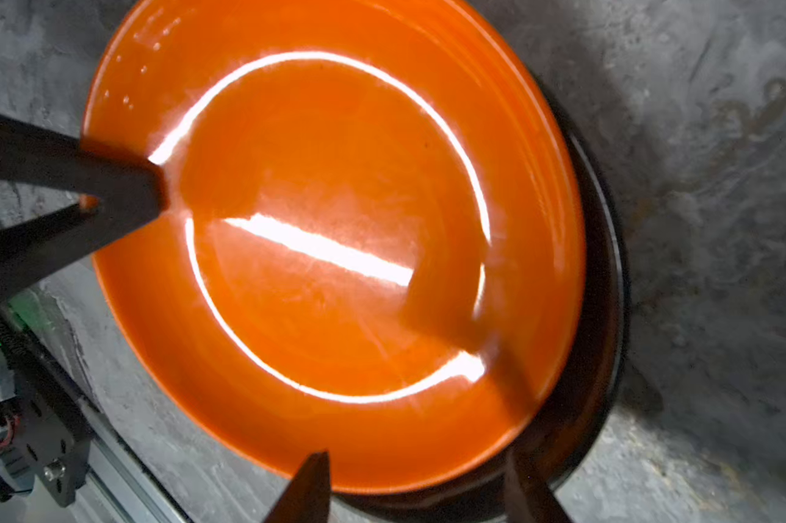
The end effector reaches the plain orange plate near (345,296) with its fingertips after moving 2.2 centimeters left, 1.2 centimeters up and 5.1 centimeters forward.
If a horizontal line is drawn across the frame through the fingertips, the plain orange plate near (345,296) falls above it.
